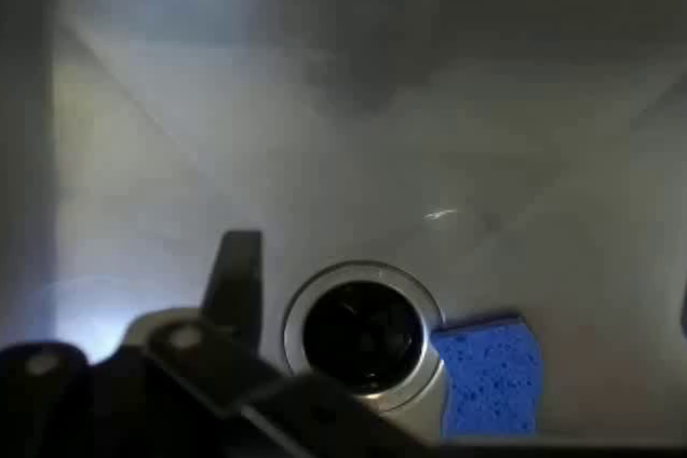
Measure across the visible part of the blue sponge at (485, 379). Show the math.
Actual size ≈ 6.5 cm
Endpoints: (449, 383), (542, 373)
Size in the image = √((542 − 449)² + (383 − 373)²) = 94 px
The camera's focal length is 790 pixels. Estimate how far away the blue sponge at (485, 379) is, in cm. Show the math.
Distance from the camera = focal length × actual size / size in the image = 790 × 6.5 / 94 = 54.6 cm
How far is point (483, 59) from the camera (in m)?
0.53
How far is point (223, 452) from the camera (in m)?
0.10
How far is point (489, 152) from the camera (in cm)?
54.6
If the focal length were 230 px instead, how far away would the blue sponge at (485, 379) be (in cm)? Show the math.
Distance from the camera = focal length × actual size / size in the image = 230 × 6.5 / 94 = 15.9 cm
